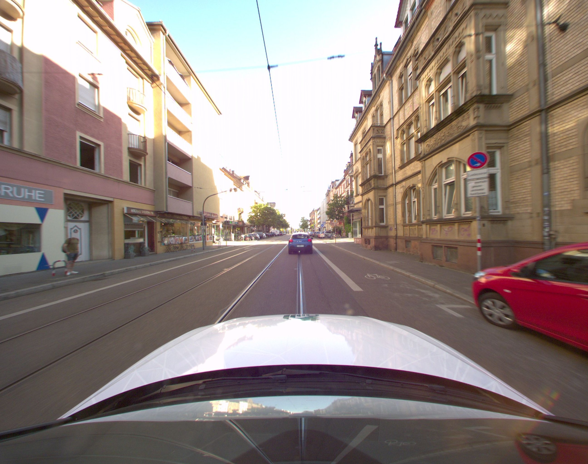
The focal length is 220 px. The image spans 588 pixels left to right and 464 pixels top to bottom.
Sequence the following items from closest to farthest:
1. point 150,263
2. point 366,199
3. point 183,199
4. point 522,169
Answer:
point 522,169, point 150,263, point 366,199, point 183,199

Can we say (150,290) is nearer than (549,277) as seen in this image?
No

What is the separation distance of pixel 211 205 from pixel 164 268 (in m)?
17.0

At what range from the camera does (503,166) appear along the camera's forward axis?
7.02 meters

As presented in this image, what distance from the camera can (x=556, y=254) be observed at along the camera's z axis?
2.90 m

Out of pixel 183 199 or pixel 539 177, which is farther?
pixel 183 199

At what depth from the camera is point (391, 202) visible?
619 inches

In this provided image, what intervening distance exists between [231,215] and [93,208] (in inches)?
1758

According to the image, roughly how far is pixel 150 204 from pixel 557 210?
20.9 metres

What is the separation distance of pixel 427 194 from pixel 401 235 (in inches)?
209

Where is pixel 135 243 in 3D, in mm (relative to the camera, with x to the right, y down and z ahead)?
(-11073, 891, 15009)

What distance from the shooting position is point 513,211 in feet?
22.3

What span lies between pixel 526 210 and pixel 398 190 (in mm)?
8664

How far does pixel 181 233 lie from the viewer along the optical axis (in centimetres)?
2182

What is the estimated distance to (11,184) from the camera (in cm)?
856

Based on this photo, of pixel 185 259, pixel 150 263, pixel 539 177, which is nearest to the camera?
pixel 539 177

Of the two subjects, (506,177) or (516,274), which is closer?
(516,274)

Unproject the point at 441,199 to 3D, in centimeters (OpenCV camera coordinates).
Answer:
(576, -125, 884)

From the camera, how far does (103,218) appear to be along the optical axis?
12970 mm

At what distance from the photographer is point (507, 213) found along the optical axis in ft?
22.5

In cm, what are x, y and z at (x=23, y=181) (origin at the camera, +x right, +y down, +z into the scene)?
(-1116, -197, 895)

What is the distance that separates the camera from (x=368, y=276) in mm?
7491

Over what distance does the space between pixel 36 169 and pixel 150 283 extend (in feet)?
26.7
